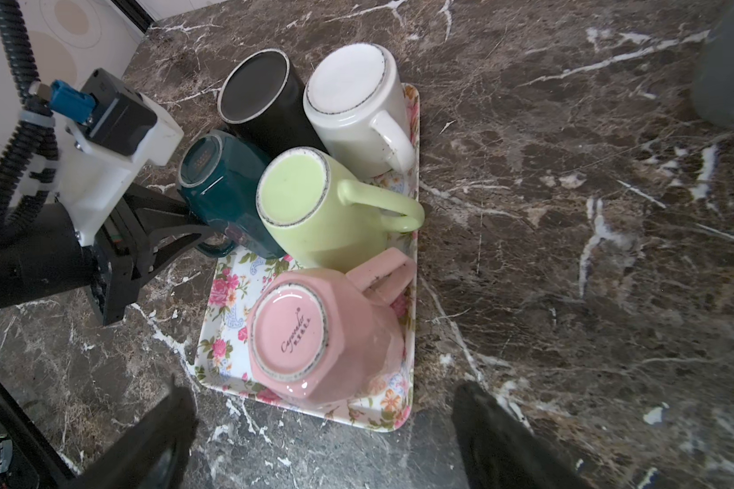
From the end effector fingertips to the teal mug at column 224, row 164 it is 18.6 cm.
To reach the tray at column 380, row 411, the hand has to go right.
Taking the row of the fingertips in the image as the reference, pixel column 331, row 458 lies below it.
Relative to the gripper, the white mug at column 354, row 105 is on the right.
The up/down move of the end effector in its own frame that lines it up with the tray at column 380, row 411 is 12.7 cm down.
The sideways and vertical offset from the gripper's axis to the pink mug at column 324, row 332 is 0.1 cm left and 2.0 cm down.
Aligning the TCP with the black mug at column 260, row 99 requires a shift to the left.
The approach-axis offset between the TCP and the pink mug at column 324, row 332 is 4.9 cm.
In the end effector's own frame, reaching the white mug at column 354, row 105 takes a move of 2.1 cm right, 6.7 cm up and 18.4 cm forward.
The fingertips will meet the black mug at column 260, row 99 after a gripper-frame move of 5.8 cm left, 6.8 cm up and 21.4 cm forward.
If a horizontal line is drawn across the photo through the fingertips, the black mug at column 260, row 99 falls above it.
